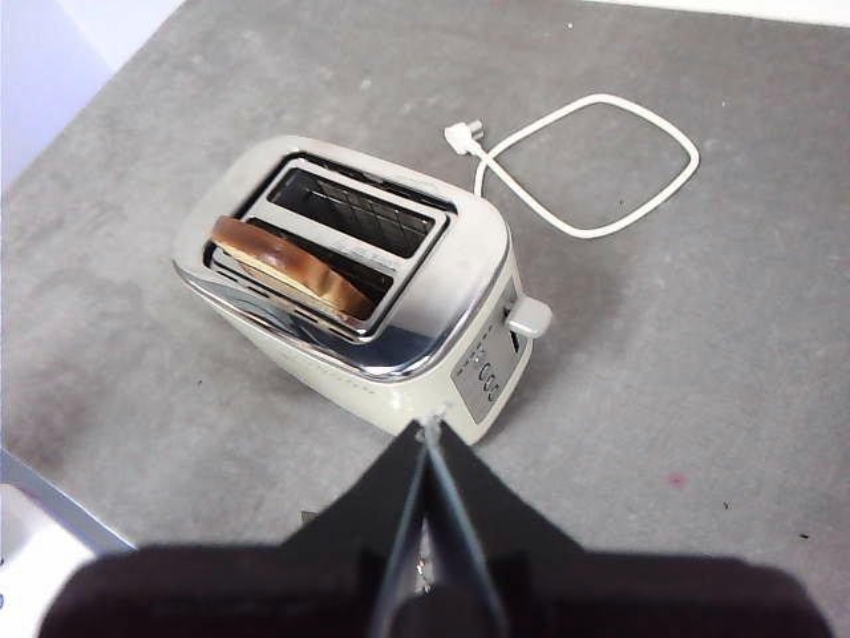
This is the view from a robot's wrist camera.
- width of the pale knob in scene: 0.028m
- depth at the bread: 0.354m
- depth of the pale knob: 0.407m
